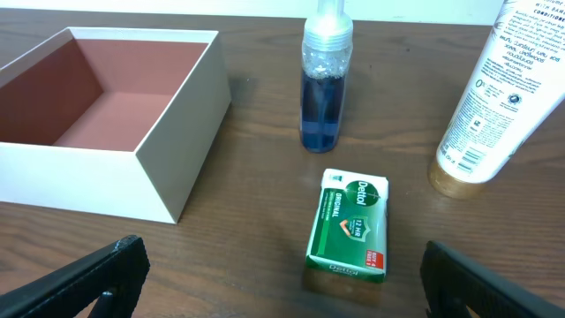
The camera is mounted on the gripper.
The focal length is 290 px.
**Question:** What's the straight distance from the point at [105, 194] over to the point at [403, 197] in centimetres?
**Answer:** 26.0 cm

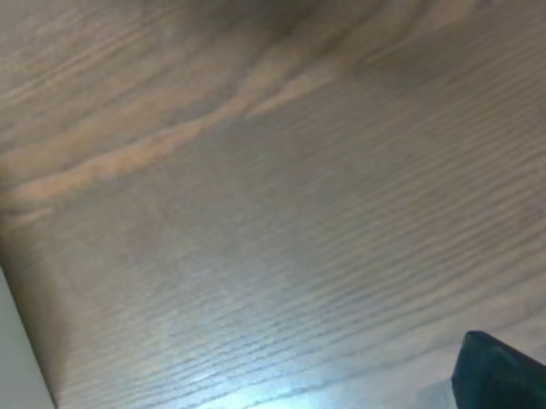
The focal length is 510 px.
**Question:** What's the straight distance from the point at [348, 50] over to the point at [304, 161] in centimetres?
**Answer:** 7.1 cm

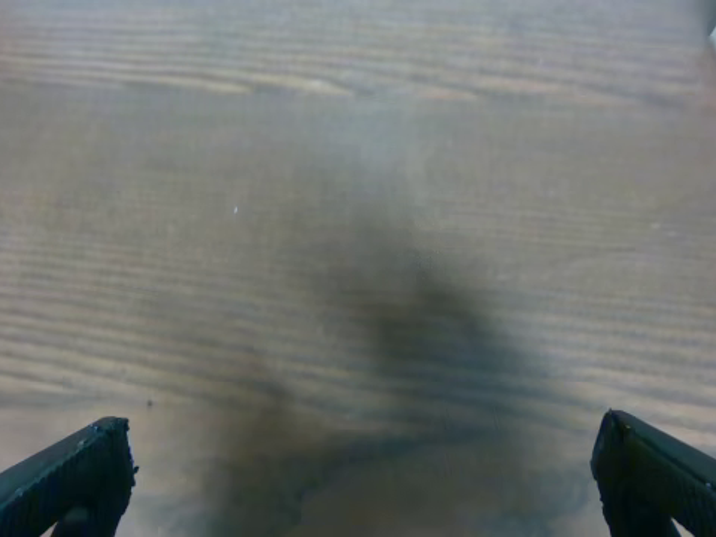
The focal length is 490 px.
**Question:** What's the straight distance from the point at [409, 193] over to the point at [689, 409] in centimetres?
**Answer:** 14.7 cm

